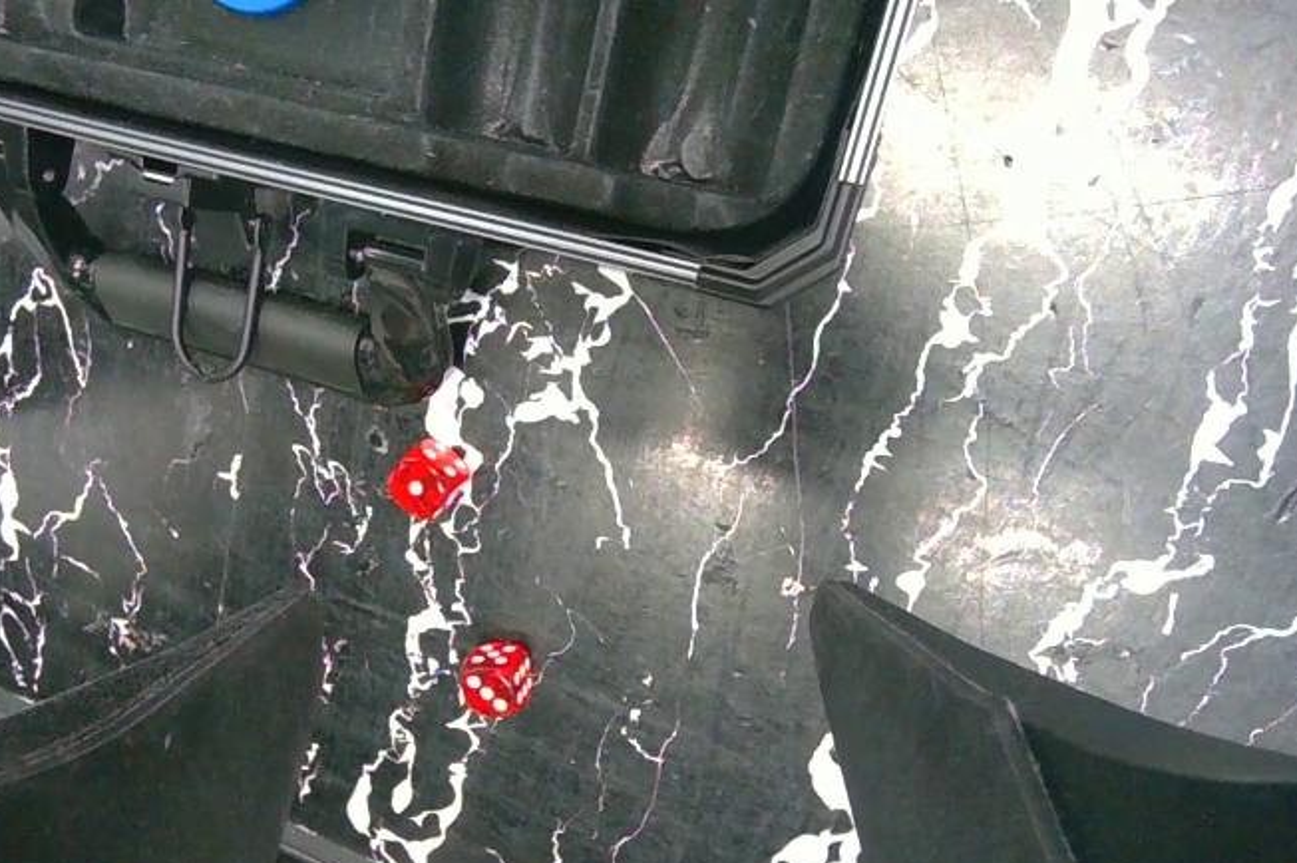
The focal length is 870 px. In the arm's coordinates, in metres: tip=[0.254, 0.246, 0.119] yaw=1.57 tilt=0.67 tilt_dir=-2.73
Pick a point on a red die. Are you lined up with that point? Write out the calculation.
Red die: pixel (428, 476)
Going straight down, the gripper lands at: (657, 456)
Offset right in the picture ≈ -0.064 m
Offset up in the picture ≈ -0.006 m
Picture right, in the arm's axes = (cos(yaw), sin(yaw)) = (cos(1.57), sin(1.57)) = (0.001, 1.000)
Picture up, in the arm's axes = (-sin(yaw), cos(yaw)) = (-1.000, 0.001)
Move = offset right · picture right + offset up · picture up = -0.064 · (0.001, 1.000) + (-0.006) · (-1.000, 0.001) = (0.006, -0.064) m
New position = tip + move = (0.254, 0.246) + (0.006, -0.064) = (0.260, 0.182) m
Distance to move = √(0.006² + (-0.064)²) = 0.064 m
Lined up (within 0.02 m)? 0.064 ≥ 0.02, so no
